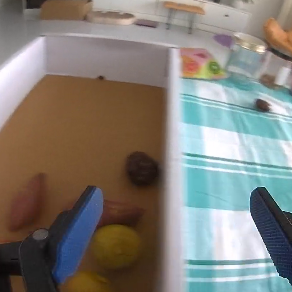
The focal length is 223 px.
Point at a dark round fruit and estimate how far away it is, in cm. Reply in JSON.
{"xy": [142, 167], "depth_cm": 27.7}
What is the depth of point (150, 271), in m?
0.206
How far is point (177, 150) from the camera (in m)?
0.220
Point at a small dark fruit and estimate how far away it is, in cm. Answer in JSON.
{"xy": [264, 105], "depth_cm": 48.7}
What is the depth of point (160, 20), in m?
2.558
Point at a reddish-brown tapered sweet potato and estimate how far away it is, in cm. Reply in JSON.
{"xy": [28, 206], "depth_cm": 20.4}
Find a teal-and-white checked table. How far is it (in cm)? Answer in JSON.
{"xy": [249, 150], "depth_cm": 39.2}
